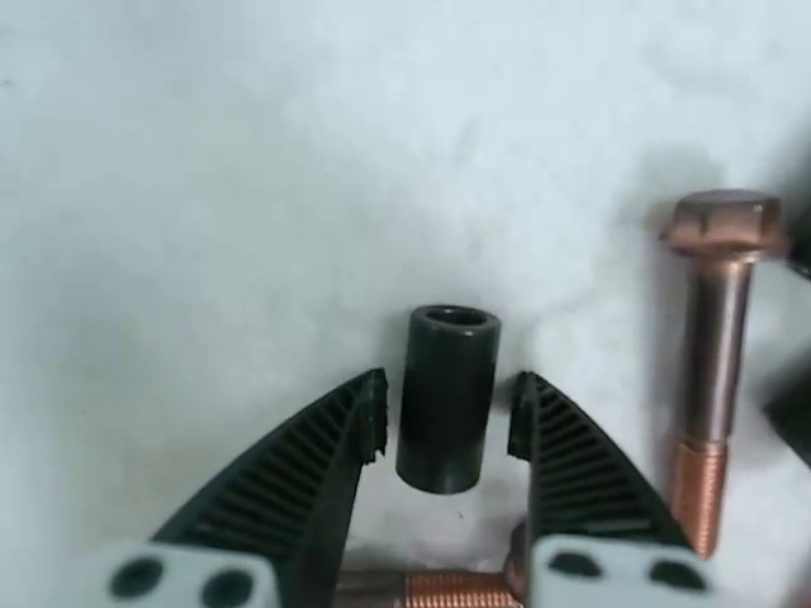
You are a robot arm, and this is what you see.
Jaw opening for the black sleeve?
roughly 0.020 m
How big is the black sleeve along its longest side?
roughly 0.043 m
